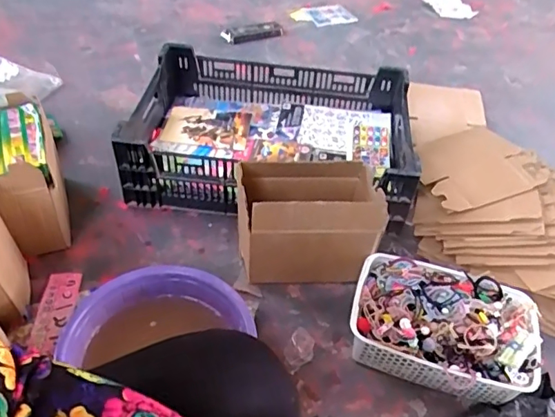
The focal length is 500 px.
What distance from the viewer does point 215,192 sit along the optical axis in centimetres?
103.0

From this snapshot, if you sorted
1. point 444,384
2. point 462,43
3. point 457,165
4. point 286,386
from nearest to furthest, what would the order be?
point 286,386, point 444,384, point 457,165, point 462,43

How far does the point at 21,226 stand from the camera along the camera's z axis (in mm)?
965

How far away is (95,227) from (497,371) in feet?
2.66

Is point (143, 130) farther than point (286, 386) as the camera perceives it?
Yes

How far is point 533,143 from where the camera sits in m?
1.30

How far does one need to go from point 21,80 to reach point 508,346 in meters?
1.45

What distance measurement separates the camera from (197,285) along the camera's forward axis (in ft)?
2.80

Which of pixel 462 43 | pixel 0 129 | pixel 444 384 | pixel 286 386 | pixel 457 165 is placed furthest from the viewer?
pixel 462 43

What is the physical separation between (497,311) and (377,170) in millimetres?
405

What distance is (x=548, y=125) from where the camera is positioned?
4.557ft

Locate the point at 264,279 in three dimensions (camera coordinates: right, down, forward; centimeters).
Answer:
(-2.4, 13.7, 95.4)

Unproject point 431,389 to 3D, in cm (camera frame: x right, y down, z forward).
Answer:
(25.9, 30.4, 84.1)

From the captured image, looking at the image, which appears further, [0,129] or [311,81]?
[311,81]

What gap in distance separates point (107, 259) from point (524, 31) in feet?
5.25

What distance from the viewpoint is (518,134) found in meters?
1.32

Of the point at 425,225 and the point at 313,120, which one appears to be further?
the point at 313,120

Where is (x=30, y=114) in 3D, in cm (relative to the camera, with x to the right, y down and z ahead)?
(-48.8, -18.4, 98.4)

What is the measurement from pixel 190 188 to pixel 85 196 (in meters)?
0.27

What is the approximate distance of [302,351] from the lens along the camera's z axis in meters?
0.85

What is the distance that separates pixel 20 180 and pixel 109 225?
8.76 inches

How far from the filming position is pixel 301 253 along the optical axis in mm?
890

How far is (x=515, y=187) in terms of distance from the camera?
1.02 m
